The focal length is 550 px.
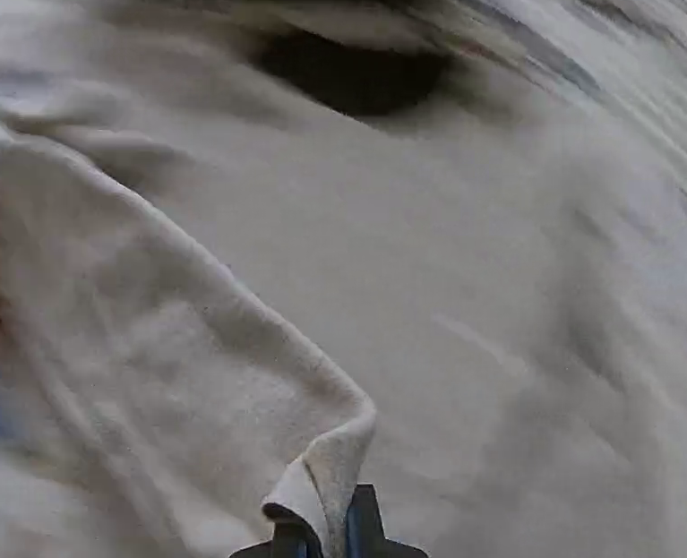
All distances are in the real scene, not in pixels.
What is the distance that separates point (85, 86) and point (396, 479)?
34.5 centimetres

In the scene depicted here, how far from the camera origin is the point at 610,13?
2.057 ft

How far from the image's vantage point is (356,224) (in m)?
0.35

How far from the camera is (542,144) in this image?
1.475 ft

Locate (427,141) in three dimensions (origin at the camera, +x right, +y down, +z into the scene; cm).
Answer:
(6.5, -10.7, 41.3)

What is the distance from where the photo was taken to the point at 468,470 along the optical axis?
11.35 inches

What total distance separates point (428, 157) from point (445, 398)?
0.615 ft

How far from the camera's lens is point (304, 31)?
44.4 centimetres

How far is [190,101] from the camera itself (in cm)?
37.7

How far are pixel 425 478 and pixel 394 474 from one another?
0.72 inches

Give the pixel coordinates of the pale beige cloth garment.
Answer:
(175, 322)

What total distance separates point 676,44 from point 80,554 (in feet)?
3.04

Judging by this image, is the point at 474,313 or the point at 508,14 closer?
the point at 474,313

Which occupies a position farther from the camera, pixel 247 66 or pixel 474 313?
pixel 247 66

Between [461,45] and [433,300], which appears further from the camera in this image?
[461,45]

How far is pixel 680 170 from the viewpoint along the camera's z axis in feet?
1.64

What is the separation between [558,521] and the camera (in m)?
0.29

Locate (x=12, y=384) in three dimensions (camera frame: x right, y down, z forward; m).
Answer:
(-0.172, 0.050, 0.245)
